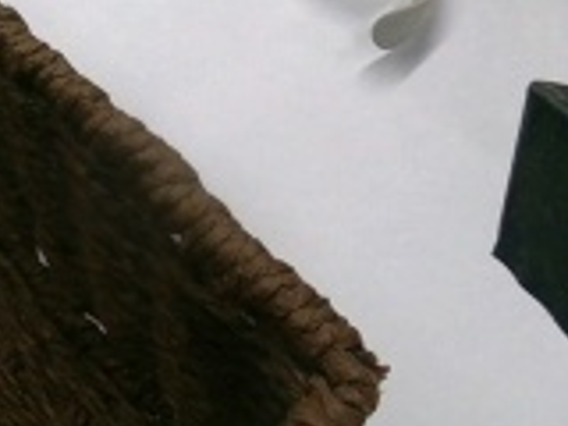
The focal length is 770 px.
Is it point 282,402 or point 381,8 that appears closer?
point 282,402

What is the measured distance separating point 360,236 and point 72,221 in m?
0.120

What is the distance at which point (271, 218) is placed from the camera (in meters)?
0.268

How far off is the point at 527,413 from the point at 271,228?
97 mm

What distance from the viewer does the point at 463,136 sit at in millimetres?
300

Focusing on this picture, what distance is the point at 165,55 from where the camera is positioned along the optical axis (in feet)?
0.990

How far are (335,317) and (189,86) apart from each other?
0.191m

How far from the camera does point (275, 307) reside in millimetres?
120

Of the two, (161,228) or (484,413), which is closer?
(161,228)

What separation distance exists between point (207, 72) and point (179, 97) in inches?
0.67

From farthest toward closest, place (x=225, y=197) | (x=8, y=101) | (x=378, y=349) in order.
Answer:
(x=225, y=197) > (x=378, y=349) > (x=8, y=101)

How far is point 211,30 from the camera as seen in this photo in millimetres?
312

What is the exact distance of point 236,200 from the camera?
0.885 feet

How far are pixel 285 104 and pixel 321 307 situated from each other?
7.28 inches

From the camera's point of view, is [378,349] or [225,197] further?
[225,197]

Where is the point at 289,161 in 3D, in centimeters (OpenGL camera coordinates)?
(0.1, 1.9, -28.2)

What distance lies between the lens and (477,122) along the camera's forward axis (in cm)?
30.4

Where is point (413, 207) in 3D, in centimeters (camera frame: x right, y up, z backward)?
(4.4, 0.2, -27.9)

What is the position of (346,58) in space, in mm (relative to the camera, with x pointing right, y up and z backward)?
(24, 62, -314)

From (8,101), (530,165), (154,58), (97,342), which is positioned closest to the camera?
(530,165)

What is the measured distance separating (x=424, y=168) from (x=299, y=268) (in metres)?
0.064

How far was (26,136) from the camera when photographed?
163mm

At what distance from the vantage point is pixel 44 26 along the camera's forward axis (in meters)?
0.302
